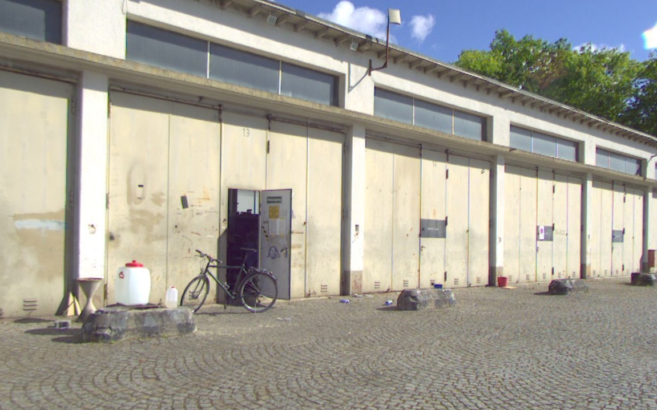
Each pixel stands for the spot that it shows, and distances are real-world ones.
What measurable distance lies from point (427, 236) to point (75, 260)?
889 centimetres

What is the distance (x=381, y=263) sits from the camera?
13527 millimetres

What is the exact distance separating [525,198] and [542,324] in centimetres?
937

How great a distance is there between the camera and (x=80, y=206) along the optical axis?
8644mm

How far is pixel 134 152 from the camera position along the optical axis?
942 centimetres

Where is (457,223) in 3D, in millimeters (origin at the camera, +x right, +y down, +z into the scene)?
(3490, 507, 15660)

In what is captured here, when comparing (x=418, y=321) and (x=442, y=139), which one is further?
(x=442, y=139)

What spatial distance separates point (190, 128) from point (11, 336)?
15.5 ft

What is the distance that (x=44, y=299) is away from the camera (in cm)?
831

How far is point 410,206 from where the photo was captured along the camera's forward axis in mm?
14336

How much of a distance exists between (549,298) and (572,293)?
1411 millimetres

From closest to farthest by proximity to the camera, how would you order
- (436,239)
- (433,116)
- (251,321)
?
(251,321), (436,239), (433,116)

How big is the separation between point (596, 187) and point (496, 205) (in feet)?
22.0

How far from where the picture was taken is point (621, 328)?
9293 millimetres

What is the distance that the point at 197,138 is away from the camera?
10.2 meters

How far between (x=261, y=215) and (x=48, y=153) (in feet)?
13.3

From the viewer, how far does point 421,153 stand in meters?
14.7

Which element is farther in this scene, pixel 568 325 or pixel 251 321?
pixel 568 325

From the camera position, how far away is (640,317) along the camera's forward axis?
10.5 m

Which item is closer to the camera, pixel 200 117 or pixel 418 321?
pixel 418 321

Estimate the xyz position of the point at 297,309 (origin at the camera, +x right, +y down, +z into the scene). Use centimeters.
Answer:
(-58, 184, 1025)

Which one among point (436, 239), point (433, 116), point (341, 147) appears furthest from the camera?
point (433, 116)

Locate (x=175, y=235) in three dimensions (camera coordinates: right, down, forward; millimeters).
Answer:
(-2719, 522, 9890)
